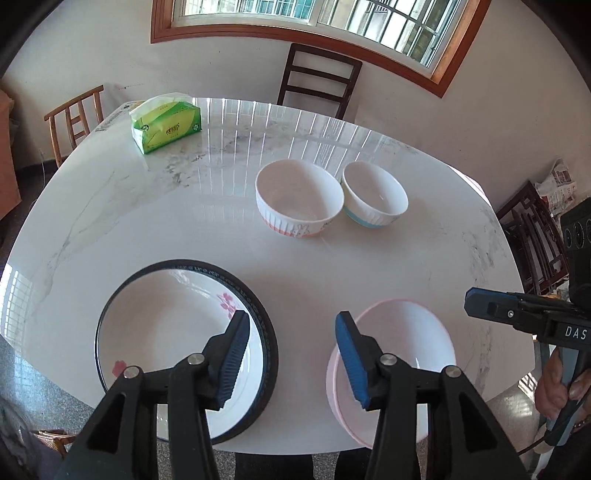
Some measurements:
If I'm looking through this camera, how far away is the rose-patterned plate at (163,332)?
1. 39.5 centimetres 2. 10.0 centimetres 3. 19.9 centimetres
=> 3
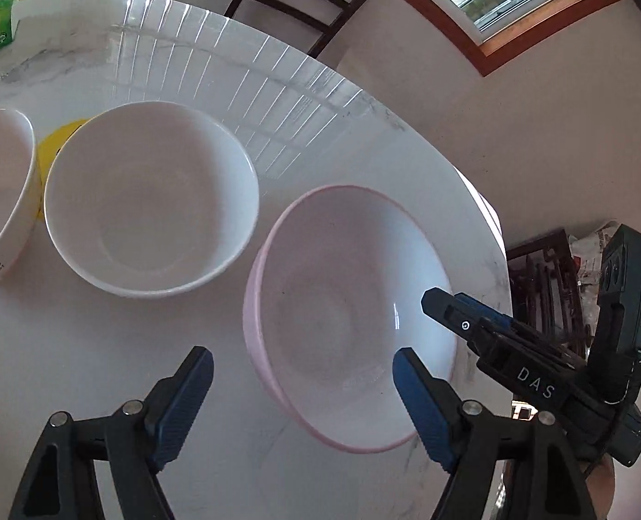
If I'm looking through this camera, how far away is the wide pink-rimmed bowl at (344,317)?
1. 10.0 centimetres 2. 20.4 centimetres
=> 2
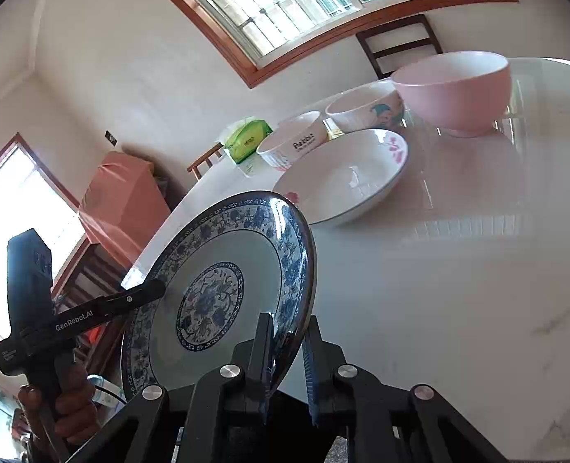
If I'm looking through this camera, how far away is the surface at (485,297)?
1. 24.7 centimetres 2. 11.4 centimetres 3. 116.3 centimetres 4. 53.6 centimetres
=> 2
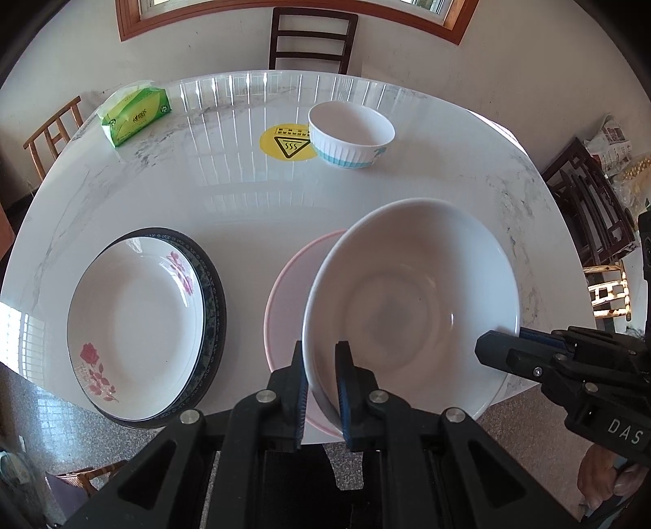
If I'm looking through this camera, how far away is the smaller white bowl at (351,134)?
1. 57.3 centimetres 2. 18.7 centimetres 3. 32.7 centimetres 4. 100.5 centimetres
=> 3
